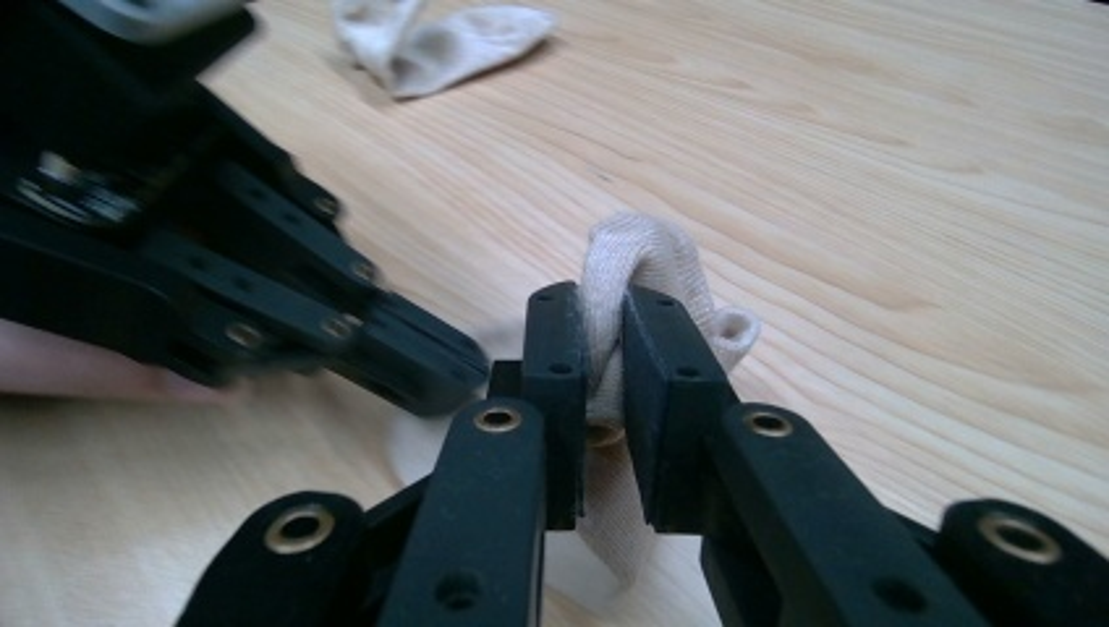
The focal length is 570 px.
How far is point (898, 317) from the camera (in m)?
0.198
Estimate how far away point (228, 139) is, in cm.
14.8
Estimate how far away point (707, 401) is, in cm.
7.6
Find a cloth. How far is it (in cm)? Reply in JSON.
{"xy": [422, 58], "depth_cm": 32.3}
